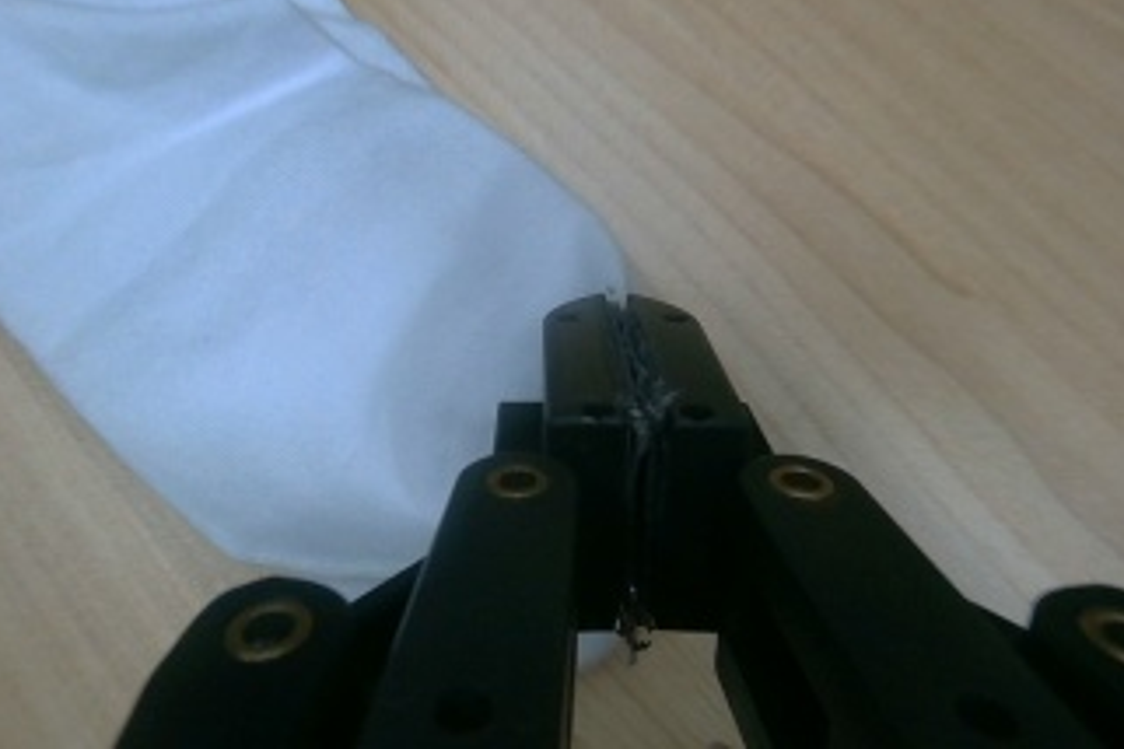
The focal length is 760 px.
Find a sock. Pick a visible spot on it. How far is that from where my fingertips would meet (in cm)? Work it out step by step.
Where the fingertips would meet: pixel (598, 372), depth ≈ 11.2 cm
Sock: pixel (232, 260), depth ≈ 14.3 cm
Ahead = object depth - fingertip depth = 14.3 - 11.2 = 3.1 cm
Right of the fingertips ≈ -6.6 cm
Down from the fingertips ≈ -1.9 cm
Straight-line distance = sqrt(ahead^2 + right^2 + down^2) = sqrt(3.1^2 + (-6.6)^2 + (-1.9)^2) = 7.5 cm
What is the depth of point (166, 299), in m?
0.14
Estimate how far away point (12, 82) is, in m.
0.16
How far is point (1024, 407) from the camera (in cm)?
14.8
